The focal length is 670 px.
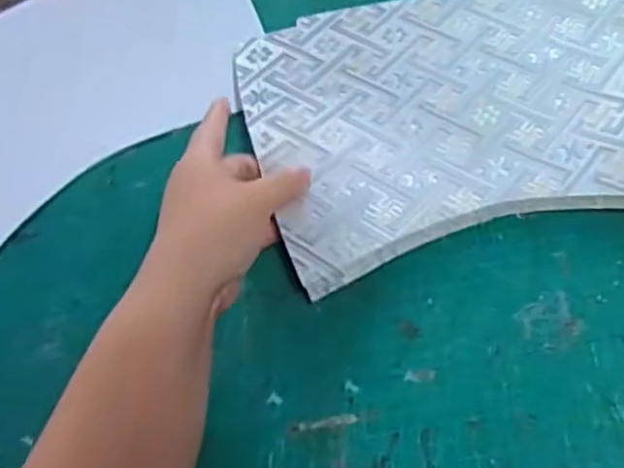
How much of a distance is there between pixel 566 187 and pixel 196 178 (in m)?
0.22

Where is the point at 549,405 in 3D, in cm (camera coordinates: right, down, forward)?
(13.3, 9.6, 35.7)

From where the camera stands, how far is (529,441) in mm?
353

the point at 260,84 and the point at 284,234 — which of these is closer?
the point at 284,234

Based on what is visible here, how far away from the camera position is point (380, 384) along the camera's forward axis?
39.0cm

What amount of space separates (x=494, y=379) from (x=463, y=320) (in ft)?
0.13

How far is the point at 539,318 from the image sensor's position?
0.38 m

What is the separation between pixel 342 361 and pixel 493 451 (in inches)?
3.97

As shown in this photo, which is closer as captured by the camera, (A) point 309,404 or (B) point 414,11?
(A) point 309,404

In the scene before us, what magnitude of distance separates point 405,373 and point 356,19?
270mm

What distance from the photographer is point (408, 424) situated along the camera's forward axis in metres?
0.38

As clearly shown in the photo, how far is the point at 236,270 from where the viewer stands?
37.9 centimetres

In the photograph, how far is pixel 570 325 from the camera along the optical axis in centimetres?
36.7

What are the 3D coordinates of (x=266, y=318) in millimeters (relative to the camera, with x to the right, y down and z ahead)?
(-22, 50, 427)

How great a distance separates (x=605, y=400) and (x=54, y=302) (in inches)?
13.54

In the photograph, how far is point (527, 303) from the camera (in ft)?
1.25

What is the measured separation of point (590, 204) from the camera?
0.39 m

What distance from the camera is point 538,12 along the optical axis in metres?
0.46

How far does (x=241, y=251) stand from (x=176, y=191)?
0.166ft

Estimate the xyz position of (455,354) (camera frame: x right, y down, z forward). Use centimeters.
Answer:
(8.5, 7.0, 38.5)
